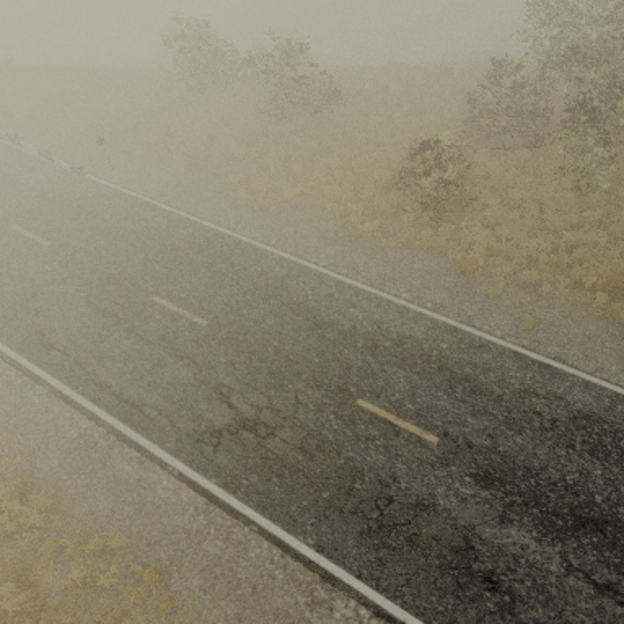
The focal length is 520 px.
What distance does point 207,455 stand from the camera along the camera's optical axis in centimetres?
1227

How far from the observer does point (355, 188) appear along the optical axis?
1976 cm

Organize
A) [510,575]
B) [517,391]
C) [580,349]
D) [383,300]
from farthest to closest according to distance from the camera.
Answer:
[383,300]
[580,349]
[517,391]
[510,575]

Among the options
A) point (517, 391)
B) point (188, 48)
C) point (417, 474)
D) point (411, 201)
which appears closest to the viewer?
point (417, 474)

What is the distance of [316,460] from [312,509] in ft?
3.83

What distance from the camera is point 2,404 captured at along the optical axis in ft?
47.7

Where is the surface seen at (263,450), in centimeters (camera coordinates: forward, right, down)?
(1210, -112, 331)

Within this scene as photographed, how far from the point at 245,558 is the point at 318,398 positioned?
13.5ft

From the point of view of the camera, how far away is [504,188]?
59.5 ft

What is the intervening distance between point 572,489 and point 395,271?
327 inches

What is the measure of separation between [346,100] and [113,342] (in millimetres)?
15345

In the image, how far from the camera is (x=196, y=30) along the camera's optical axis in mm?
25021

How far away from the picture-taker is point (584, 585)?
892 centimetres

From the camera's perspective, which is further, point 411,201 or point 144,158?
point 144,158

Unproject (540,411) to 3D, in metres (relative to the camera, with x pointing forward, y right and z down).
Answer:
(11.75, 5.44, 2.38)

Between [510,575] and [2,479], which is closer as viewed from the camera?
[510,575]

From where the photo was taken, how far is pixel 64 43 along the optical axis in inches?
1377

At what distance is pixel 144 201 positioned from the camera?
67.0 feet

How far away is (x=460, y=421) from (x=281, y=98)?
52.6 ft

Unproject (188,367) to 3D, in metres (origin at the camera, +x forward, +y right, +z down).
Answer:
(14.22, -3.25, 1.57)

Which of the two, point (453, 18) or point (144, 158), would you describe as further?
point (453, 18)

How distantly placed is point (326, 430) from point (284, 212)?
944 centimetres

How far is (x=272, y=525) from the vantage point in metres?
10.8
